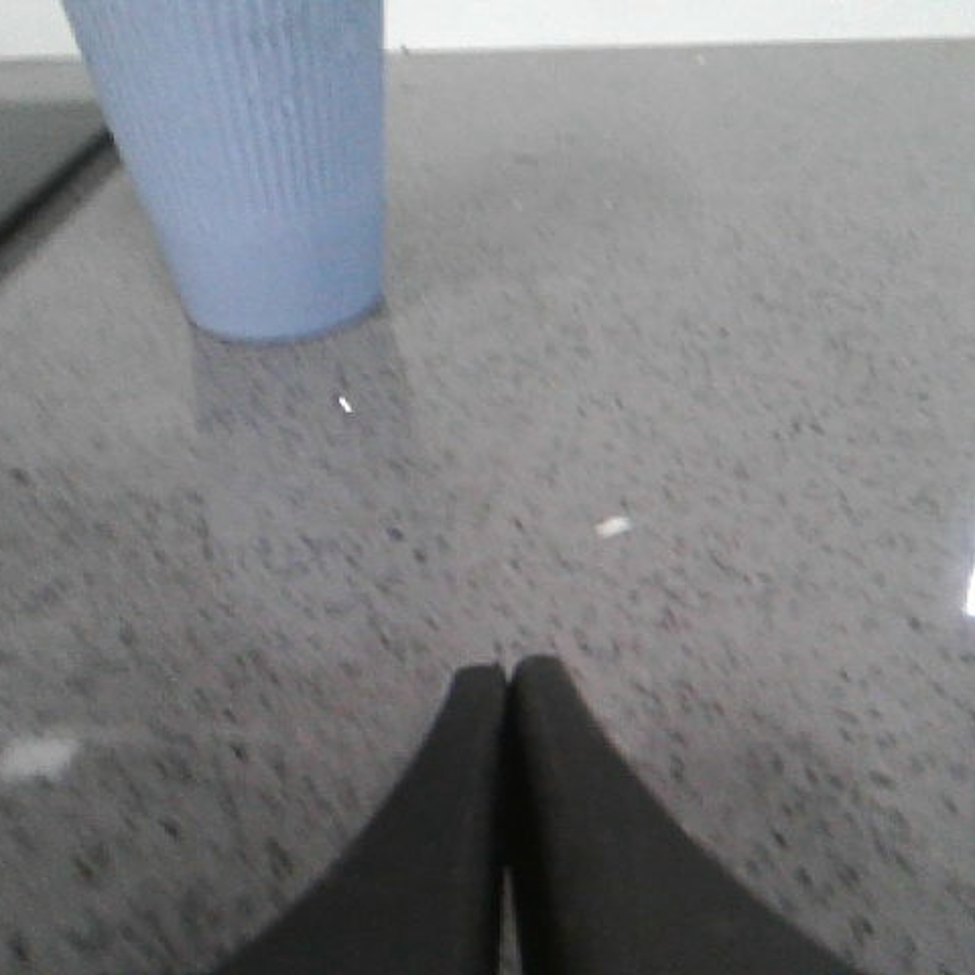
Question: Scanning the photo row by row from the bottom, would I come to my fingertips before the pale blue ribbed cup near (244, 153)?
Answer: yes

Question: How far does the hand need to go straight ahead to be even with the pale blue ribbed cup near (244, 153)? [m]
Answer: 0.143 meters

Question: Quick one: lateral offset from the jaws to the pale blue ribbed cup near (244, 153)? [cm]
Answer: left by 6.1 centimeters

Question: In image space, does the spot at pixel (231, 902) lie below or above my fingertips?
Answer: below

